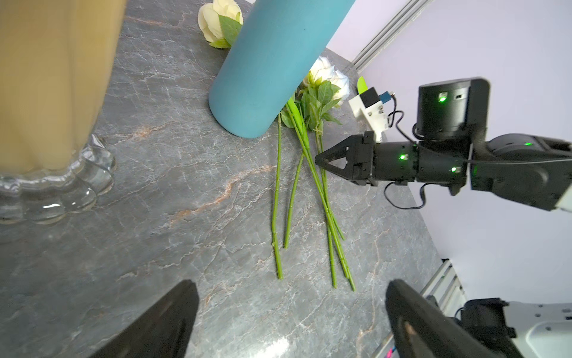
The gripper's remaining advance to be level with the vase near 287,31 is 171 mm.
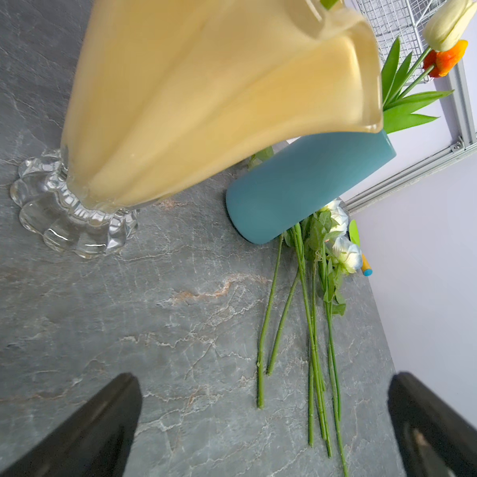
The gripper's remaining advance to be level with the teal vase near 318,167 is 249 mm.
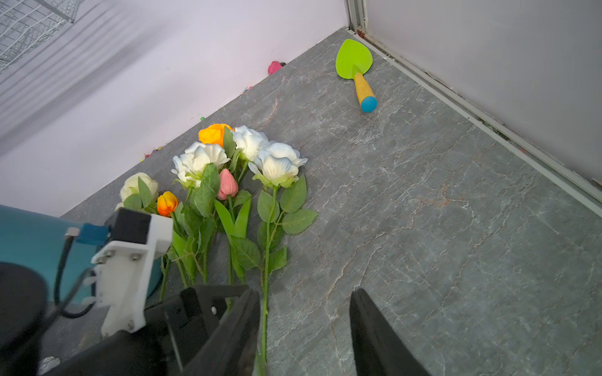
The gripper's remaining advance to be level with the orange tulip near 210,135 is 336 mm.
